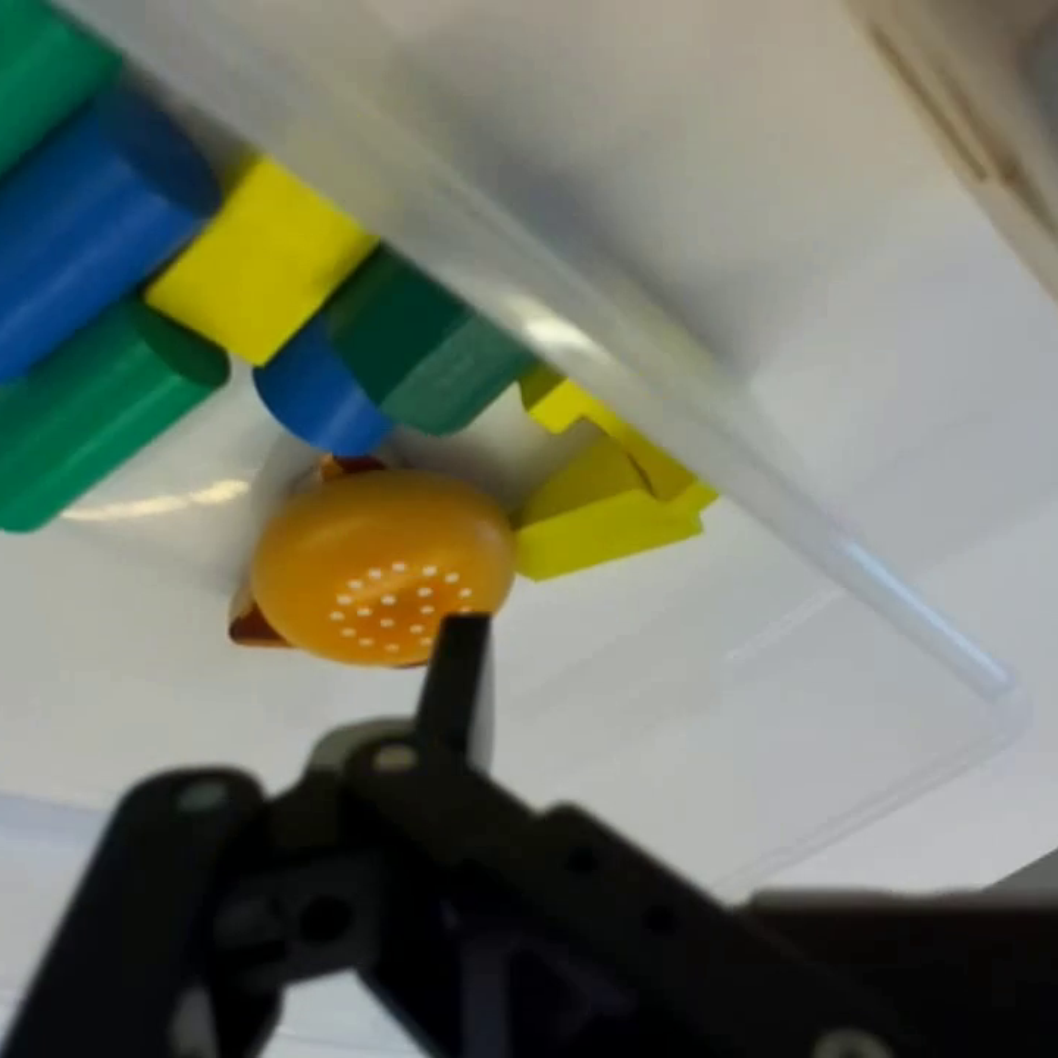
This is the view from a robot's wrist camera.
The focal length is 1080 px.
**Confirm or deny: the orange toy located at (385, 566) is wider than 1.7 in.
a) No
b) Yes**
b) Yes

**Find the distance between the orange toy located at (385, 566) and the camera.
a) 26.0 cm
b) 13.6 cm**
a) 26.0 cm

